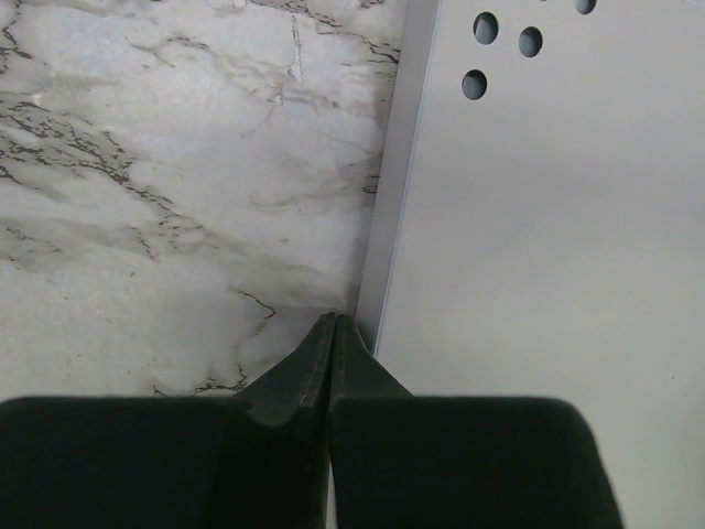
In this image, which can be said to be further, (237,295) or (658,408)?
(658,408)

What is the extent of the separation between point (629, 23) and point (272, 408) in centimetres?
16.6

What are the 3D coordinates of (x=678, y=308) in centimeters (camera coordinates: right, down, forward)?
(13.5, 1.6, 17.9)

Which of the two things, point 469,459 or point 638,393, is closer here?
point 469,459

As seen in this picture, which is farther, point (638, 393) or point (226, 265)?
point (638, 393)

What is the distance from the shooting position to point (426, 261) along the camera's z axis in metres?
0.147

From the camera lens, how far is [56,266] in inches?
4.99

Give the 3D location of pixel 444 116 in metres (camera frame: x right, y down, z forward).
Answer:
(0.028, -0.049, 0.137)

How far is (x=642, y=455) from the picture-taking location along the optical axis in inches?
7.72

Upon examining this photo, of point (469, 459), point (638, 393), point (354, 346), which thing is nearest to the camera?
point (469, 459)

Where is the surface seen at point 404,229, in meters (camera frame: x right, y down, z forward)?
(0.016, -0.013, 0.143)

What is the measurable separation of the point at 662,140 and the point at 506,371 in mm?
103

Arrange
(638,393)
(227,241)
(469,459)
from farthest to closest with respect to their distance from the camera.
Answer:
(638,393) → (227,241) → (469,459)

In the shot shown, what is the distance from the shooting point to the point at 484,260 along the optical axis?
0.152 meters

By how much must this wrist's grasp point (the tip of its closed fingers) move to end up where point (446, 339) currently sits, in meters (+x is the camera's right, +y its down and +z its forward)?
(0.039, 0.007, 0.007)

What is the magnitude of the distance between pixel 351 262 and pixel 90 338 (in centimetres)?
8.7

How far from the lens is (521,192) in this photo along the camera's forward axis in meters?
0.149

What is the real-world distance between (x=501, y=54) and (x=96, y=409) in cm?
14.6

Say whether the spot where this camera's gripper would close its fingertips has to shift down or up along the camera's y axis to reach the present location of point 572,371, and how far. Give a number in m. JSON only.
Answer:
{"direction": "down", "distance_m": 0.022}

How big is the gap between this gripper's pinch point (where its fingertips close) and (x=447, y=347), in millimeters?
42

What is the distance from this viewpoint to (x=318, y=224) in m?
0.142

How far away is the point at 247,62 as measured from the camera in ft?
0.406

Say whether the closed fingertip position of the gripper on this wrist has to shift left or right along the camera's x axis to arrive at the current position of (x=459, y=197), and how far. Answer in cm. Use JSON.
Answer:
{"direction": "right", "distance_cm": 4.1}

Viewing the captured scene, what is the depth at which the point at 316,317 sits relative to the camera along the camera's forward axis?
151mm

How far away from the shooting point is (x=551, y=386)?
17.3cm

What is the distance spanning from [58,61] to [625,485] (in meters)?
0.269
